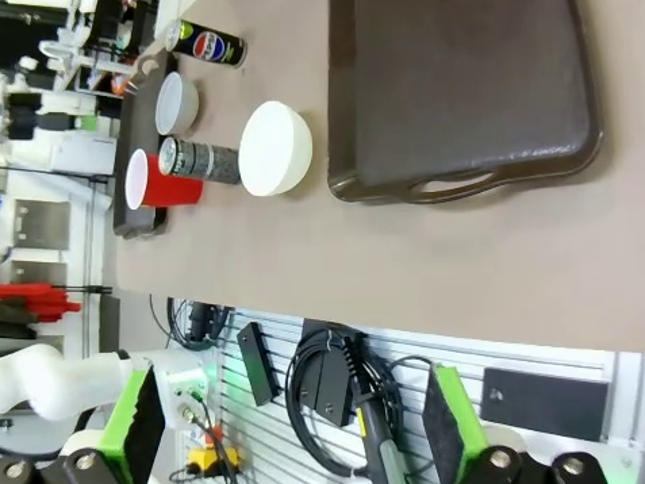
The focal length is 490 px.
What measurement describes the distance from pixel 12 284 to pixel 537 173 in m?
4.100

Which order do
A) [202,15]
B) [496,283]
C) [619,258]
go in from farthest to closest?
[202,15]
[496,283]
[619,258]

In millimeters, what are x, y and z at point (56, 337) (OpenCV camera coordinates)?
(-2239, 813, 3674)

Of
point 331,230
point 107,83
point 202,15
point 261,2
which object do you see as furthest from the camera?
point 107,83

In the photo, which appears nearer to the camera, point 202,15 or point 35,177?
point 202,15

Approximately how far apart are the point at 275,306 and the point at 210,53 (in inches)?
14.56

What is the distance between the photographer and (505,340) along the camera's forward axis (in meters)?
0.375

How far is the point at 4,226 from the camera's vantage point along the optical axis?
3.394 m

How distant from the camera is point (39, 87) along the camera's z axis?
10.990 feet

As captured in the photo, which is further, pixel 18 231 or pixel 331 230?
pixel 18 231

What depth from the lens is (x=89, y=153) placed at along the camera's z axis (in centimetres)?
367.0

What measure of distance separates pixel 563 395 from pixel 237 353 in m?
0.659

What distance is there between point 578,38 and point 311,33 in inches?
13.99

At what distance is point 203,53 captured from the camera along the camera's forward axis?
0.655m

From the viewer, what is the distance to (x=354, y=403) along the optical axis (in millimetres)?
638

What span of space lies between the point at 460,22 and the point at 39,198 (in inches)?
157.85

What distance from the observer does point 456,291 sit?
1.364ft

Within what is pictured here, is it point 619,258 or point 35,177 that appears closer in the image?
point 619,258

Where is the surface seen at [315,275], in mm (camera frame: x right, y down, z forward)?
(-8, 38, 562)

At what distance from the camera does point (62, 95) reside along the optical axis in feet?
11.508

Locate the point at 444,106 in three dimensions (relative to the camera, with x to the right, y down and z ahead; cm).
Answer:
(11.1, -12.2, 42.6)

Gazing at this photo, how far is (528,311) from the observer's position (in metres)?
0.361

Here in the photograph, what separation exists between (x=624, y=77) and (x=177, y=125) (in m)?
0.684
